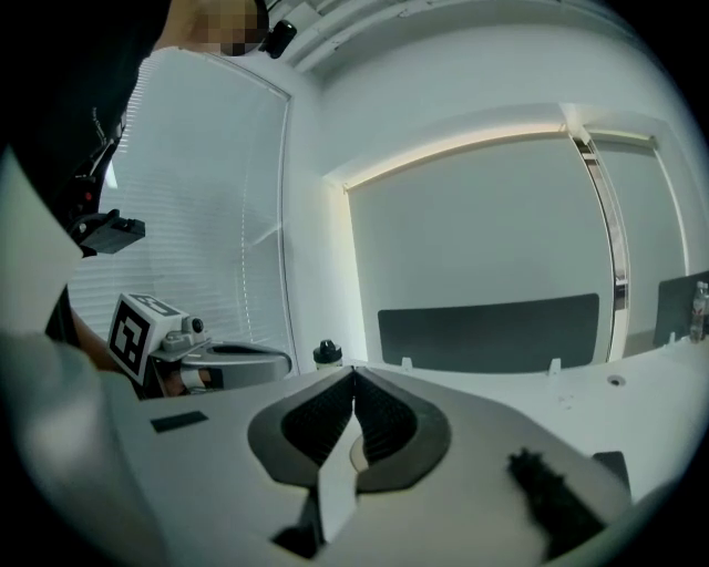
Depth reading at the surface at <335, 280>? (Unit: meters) ~0.845 meters
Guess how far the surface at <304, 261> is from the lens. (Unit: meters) ~0.718 meters
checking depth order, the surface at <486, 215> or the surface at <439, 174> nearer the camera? the surface at <486, 215>
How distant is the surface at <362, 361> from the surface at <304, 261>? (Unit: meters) ~0.545 meters
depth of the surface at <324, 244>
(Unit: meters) ~0.817 meters
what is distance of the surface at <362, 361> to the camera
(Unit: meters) ~0.766 meters
